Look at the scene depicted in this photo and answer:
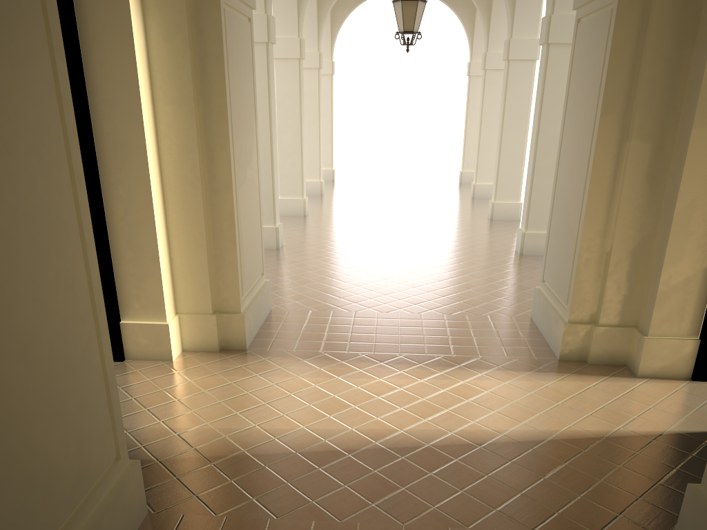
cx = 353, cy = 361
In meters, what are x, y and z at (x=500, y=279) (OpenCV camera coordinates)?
(2.40, -1.34, 9.83)

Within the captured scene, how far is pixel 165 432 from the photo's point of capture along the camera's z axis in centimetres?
515

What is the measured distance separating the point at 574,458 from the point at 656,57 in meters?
3.71

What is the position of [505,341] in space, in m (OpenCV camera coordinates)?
(1.82, -0.24, 7.23)

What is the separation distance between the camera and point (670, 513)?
13.7ft

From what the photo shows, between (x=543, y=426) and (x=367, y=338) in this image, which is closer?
(x=543, y=426)

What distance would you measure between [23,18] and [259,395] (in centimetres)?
370

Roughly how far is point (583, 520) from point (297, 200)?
1249 cm

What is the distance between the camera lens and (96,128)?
5.72 meters

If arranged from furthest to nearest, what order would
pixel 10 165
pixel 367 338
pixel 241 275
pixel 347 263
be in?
pixel 347 263 → pixel 367 338 → pixel 241 275 → pixel 10 165

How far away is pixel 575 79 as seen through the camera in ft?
21.6

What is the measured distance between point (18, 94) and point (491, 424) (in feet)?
13.7

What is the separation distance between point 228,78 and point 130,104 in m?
1.00

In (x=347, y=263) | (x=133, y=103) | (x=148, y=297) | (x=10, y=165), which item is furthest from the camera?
(x=347, y=263)

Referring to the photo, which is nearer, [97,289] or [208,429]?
[97,289]

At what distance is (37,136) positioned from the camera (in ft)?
9.17

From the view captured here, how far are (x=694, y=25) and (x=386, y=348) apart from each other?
4.19 metres

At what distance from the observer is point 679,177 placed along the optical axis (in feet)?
18.4

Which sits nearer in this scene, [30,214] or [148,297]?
[30,214]

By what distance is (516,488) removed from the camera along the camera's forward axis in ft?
14.5

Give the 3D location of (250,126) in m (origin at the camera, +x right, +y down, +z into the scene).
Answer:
(-1.18, -2.70, 6.95)

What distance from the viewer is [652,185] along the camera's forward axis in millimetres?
5887

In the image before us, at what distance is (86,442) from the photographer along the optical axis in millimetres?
3352
